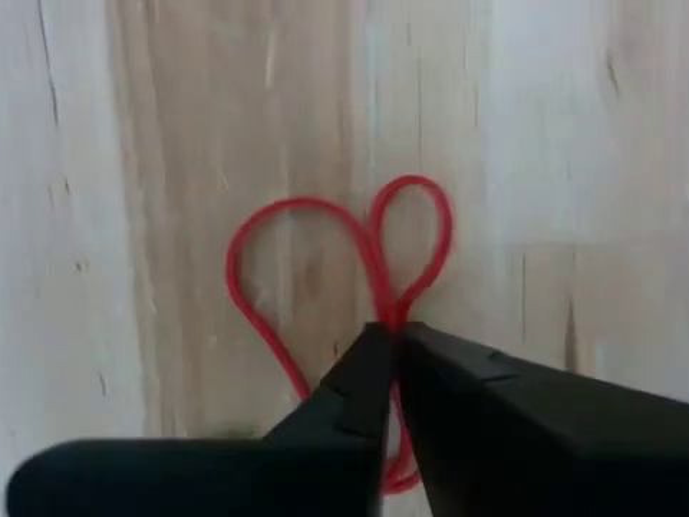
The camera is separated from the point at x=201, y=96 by 0.09m.
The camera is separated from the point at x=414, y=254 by 0.09m.
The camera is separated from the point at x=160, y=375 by 0.10m.
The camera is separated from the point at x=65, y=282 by 0.10m.
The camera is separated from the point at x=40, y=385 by 0.10m.
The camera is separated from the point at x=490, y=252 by 0.09m.
